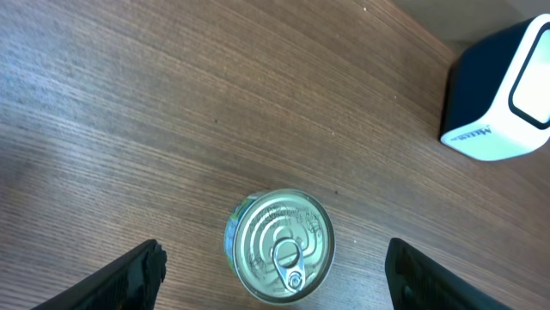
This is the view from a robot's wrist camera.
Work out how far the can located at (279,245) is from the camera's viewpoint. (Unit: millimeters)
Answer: 186mm
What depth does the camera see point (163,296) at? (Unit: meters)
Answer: 0.184m
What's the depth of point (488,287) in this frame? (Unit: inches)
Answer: 12.2in
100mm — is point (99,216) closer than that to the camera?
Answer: No
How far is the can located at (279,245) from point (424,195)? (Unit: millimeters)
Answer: 183mm
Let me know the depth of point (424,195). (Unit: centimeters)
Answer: 28.7cm
